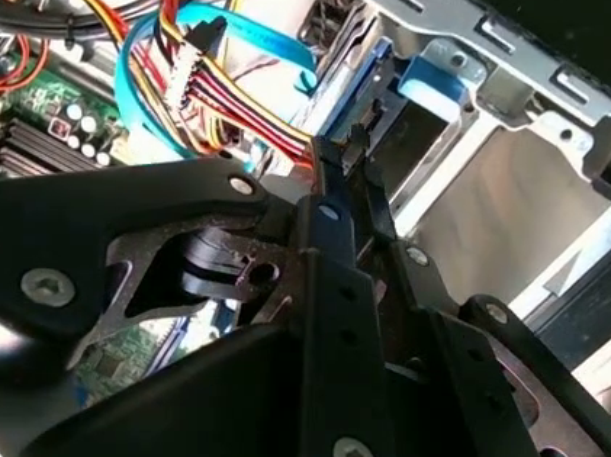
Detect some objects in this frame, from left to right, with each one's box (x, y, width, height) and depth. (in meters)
- green circuit board: [4, 70, 116, 55], 0.316 m
- green circuit board: [77, 319, 96, 86], 0.418 m
- blue plastic latch: [398, 57, 71, 66], 0.144 m

